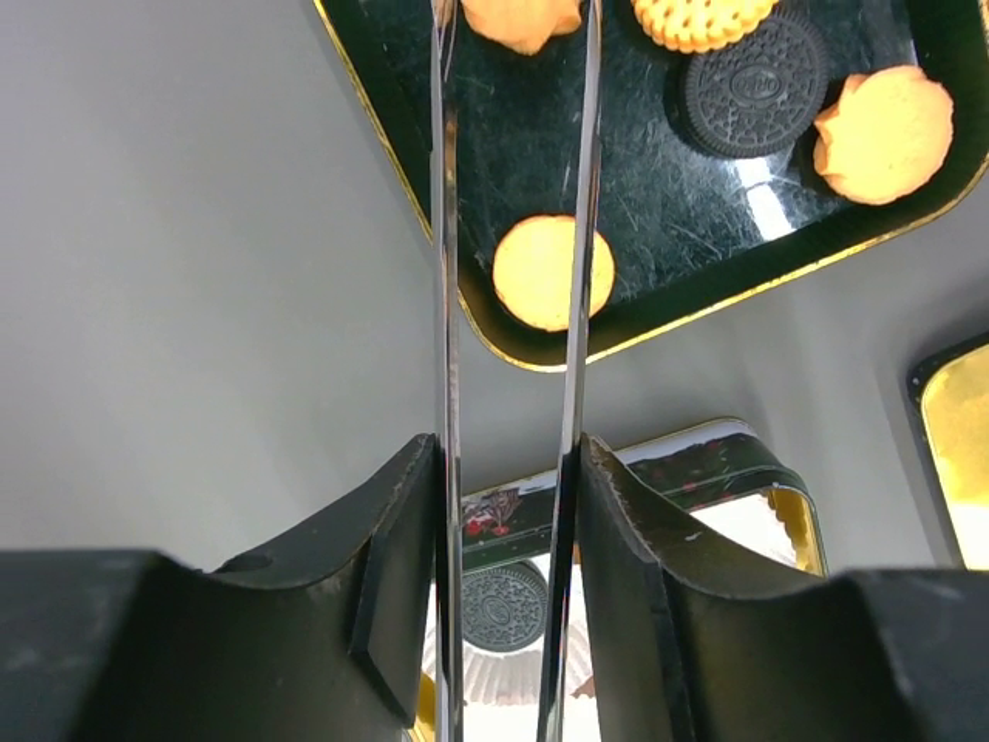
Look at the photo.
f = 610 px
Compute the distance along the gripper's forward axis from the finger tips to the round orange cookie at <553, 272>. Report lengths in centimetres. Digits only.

8.7

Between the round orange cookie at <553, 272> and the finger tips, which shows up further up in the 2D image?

The round orange cookie at <553, 272>

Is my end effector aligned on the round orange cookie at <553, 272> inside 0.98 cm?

No

